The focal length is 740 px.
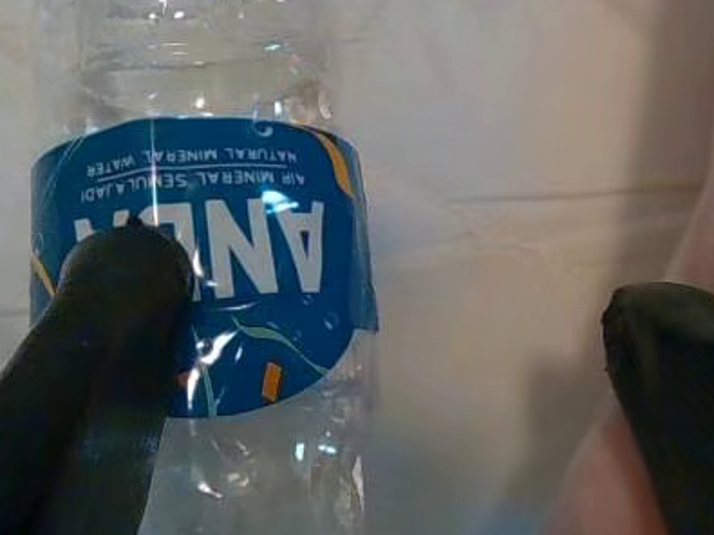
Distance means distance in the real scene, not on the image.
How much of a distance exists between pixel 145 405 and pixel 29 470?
2.8 centimetres

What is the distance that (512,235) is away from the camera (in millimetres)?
151

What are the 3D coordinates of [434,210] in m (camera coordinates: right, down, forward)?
(0.016, -0.012, 0.152)

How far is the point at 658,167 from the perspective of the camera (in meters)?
0.16

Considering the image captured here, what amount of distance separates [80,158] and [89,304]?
3.6 cm

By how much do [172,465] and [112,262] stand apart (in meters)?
0.03

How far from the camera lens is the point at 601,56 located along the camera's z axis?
0.17m

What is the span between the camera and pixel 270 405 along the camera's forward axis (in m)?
0.10

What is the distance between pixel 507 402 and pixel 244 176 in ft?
0.21

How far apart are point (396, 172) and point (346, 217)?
4.0 cm

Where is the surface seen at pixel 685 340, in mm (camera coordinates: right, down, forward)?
(35, 8, 81)

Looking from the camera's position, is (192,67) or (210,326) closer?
(210,326)

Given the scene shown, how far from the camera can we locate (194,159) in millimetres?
105

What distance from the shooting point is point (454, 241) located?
0.15 metres

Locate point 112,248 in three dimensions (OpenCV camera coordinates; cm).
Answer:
(-3.1, -0.2, 9.4)

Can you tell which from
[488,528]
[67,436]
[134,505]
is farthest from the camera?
[488,528]

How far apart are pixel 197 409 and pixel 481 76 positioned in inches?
4.00

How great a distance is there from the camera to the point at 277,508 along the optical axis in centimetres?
11.0

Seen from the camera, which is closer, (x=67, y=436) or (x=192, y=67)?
(x=67, y=436)

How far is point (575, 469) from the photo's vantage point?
10.5 centimetres

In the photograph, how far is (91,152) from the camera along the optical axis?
0.349 ft

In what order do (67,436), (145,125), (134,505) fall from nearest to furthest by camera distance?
(67,436)
(134,505)
(145,125)

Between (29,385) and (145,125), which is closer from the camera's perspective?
(29,385)
